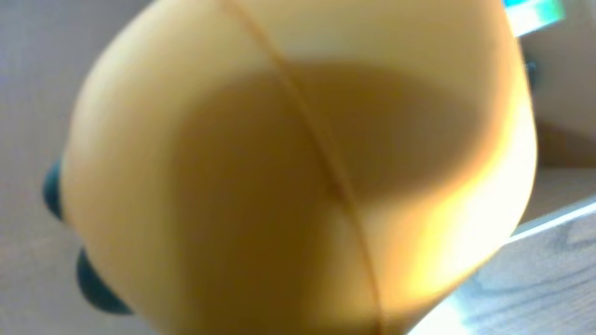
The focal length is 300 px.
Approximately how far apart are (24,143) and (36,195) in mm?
53

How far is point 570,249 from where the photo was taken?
297 millimetres

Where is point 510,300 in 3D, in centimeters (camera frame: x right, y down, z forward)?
(21.1, 13.2, 29.9)

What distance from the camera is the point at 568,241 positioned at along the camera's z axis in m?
0.296

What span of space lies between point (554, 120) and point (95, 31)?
0.457 meters

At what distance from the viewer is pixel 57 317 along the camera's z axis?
30.2 centimetres

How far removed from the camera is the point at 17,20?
290 millimetres

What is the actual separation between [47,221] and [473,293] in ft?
1.416

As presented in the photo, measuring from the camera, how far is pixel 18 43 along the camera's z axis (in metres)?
0.291

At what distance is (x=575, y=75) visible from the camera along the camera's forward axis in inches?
11.51

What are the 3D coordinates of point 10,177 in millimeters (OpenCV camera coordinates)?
(-287, 9, 297)

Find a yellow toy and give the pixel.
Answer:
(298, 167)

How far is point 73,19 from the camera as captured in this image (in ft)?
0.951

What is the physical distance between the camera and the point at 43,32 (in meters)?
0.290

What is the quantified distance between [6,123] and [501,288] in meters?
0.516
